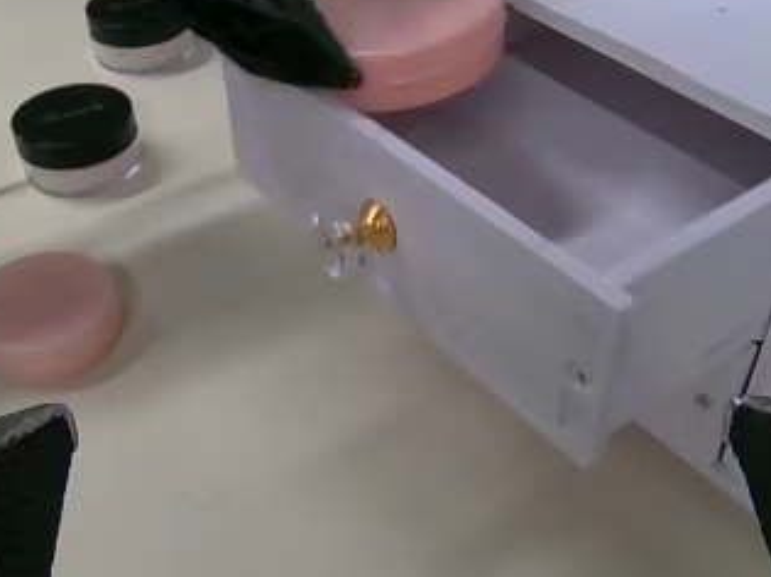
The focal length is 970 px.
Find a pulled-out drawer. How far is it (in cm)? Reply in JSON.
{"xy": [517, 270], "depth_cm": 20.2}
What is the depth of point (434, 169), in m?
0.22
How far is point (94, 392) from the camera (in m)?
0.34
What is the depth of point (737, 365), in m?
0.25
